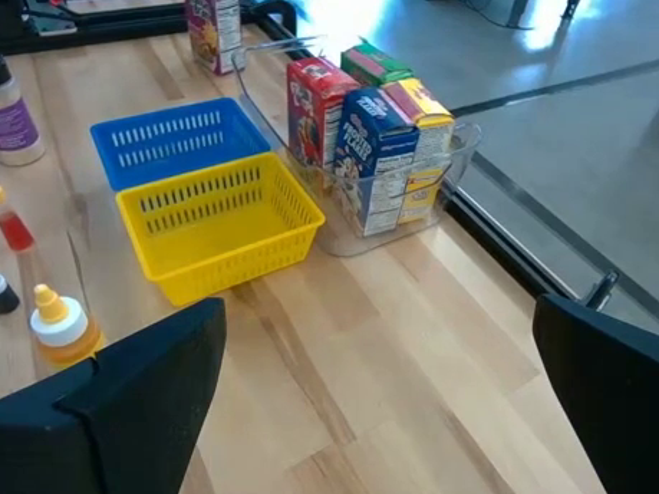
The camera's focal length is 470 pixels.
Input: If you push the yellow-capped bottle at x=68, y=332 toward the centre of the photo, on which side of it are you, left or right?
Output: left
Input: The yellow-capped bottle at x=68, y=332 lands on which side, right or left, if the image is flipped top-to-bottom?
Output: left
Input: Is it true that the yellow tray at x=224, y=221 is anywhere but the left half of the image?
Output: no
